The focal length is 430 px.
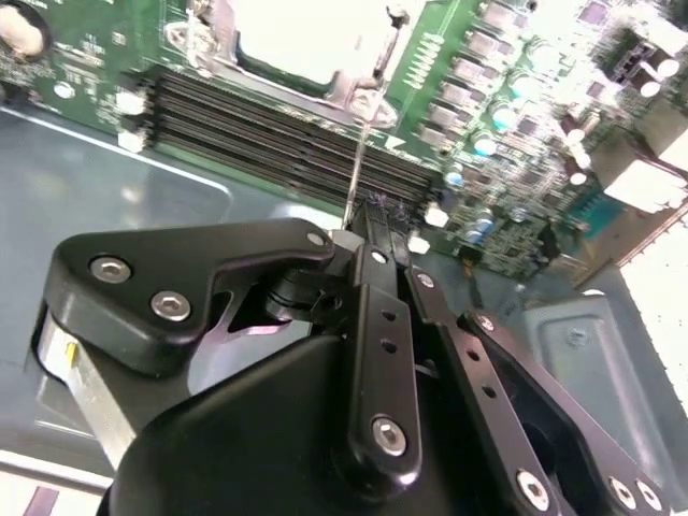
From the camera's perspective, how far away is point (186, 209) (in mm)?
204

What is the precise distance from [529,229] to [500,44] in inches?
3.84

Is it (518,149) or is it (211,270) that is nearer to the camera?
(211,270)

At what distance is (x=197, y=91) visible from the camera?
0.191 m

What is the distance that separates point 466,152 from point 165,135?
0.475 ft

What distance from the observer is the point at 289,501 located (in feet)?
0.182

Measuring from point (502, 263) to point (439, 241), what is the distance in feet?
0.130

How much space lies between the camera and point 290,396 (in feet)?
0.231

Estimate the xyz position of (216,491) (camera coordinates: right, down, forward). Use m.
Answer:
(-0.016, 0.029, 0.052)

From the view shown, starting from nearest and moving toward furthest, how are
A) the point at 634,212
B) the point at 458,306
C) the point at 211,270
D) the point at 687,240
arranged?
the point at 211,270 < the point at 687,240 < the point at 634,212 < the point at 458,306

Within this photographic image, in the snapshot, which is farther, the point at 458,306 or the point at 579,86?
the point at 458,306

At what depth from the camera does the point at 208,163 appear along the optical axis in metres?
0.219

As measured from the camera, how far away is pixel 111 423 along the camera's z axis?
2.55 inches

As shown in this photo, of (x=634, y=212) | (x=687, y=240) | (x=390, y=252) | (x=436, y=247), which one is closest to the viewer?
(x=390, y=252)

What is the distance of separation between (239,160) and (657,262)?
0.190m

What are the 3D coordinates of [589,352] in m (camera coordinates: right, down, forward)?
(0.098, 0.038, 0.168)

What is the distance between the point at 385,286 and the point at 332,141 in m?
0.113

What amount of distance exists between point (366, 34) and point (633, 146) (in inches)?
4.47

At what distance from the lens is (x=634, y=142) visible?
0.553ft

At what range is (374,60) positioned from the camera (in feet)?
0.557

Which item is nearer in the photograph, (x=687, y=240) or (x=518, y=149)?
(x=687, y=240)

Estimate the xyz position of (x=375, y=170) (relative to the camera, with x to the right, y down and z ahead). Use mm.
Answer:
(16, -42, 208)

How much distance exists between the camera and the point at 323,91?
18.0 centimetres
